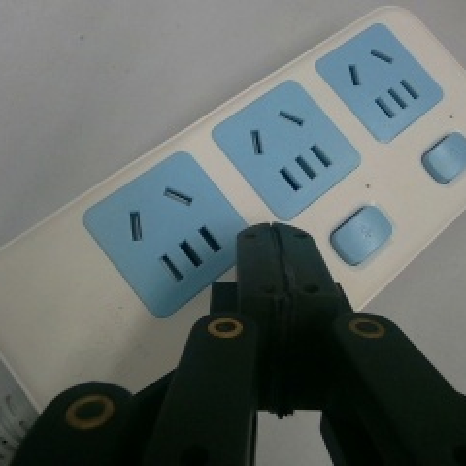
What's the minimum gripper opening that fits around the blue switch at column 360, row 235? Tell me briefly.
Somewhere near 1.1 centimeters.
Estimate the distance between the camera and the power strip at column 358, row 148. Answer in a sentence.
It's about 12.8 centimeters away.
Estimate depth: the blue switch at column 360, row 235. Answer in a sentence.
The camera is 12.0 centimeters from the blue switch at column 360, row 235.
